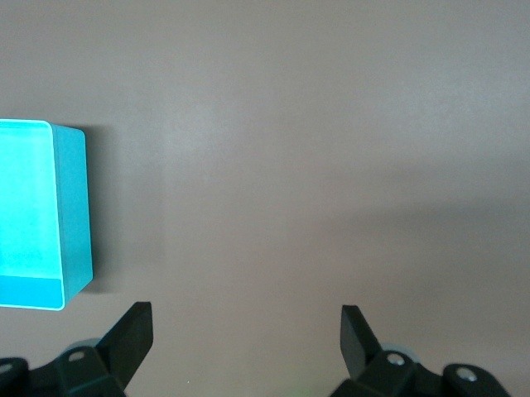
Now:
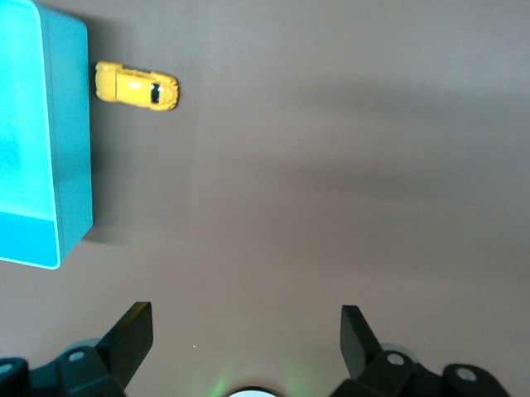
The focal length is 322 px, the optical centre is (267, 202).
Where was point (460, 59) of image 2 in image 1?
[334, 103]
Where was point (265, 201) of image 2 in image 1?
[221, 233]
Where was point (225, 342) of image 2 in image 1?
[215, 372]
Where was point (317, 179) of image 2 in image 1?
[257, 208]
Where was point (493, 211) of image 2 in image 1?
[402, 208]
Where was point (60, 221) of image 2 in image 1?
[65, 268]
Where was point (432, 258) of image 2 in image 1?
[369, 257]
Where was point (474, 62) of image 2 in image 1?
[344, 103]
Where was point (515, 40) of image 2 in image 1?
[366, 84]
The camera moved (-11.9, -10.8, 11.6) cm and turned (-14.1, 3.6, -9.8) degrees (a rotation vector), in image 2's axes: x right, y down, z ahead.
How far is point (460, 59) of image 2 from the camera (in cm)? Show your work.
Match in image 1: (334, 103)
Lens distortion: small
With the camera's turn undone = (334, 103) rotated by (14.1, -3.6, 9.8) degrees = (344, 23)
Disparity in x = 344 − 460 = -116 px
Pixels from centre = 344 − 267 = 77 px
Depth = (focal length × move right − pixels from centre × move ahead) ÷ disparity = (322 × (-11.9) − 77 × 11.6) ÷ (-116) = (-3831.8 − 893.2) ÷ (-116) = -4725 ÷ (-116) = 40.7 cm
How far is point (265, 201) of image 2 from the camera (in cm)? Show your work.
Match in image 1: (221, 233)
Lens distortion: small
With the camera's turn undone = (221, 233) rotated by (14.1, -3.6, 9.8) degrees = (202, 143)
Disparity in x = 202 − 265 = -63 px
Pixels from centre = 202 − 267 = -65 px
Depth = (focal length × move right − pixels from centre × move ahead) ÷ disparity = (322 × (-11.9) − (-65) × 11.6) ÷ (-63) = (-3831.8 − (-754)) ÷ (-63) = -3077.8 ÷ (-63) = 48.9 cm
